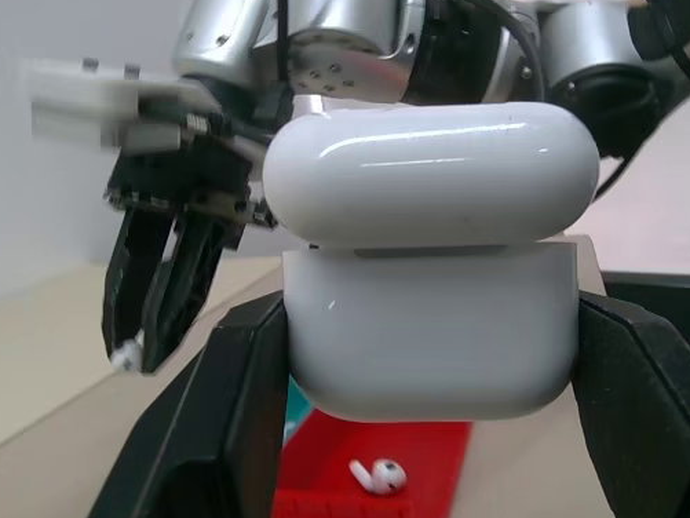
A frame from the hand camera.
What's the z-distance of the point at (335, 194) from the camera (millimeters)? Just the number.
78
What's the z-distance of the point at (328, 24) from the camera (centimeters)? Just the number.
25.5
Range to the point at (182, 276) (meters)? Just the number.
0.228
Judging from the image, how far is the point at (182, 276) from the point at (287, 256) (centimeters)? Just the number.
14.8
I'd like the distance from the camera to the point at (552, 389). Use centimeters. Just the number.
8.3
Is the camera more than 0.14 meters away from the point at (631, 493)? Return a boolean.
False
